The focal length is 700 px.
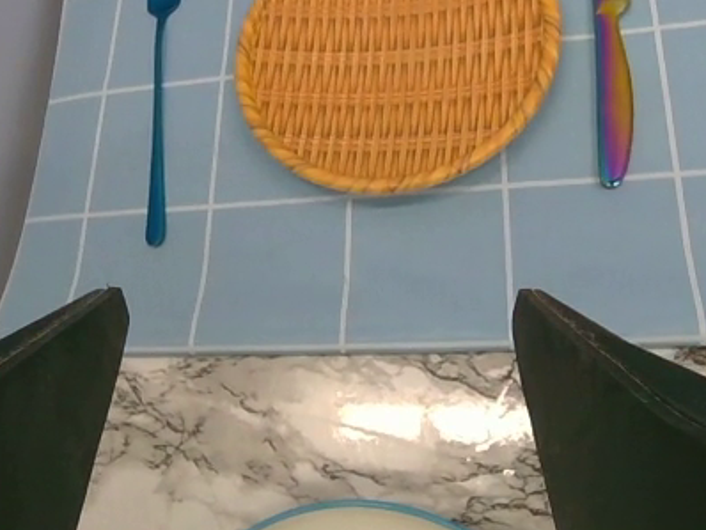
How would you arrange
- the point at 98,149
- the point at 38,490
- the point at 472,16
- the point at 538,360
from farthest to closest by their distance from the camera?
the point at 98,149, the point at 472,16, the point at 538,360, the point at 38,490

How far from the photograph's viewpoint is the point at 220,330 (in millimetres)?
370

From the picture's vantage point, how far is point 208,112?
41.3 centimetres

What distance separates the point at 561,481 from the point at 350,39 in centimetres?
31.7

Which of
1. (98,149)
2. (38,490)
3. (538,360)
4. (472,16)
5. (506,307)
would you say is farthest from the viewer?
(98,149)

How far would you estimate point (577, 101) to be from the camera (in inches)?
14.02

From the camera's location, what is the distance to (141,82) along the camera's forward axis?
17.01 inches

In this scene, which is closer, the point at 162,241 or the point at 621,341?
the point at 621,341

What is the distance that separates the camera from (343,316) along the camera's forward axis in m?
0.35

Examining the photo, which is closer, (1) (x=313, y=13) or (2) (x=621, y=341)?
(2) (x=621, y=341)

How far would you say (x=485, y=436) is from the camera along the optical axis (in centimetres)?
32.8

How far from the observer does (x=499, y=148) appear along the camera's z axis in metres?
0.34

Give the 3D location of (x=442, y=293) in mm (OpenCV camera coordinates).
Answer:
(44, 14, 346)

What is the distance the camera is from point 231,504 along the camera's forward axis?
13.75 inches

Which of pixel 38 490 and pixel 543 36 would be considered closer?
pixel 38 490

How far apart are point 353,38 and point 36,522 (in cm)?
33.1

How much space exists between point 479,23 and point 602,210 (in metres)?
0.12

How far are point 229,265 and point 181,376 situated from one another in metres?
0.07

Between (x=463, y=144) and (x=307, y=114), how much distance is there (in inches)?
3.53

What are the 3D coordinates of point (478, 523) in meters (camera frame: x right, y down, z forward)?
(0.056, 0.116, 0.318)

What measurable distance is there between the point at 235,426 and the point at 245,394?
0.65 inches

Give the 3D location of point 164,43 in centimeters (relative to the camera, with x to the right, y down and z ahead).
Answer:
(-12.1, -14.2, 43.6)

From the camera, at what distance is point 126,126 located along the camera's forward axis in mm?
425
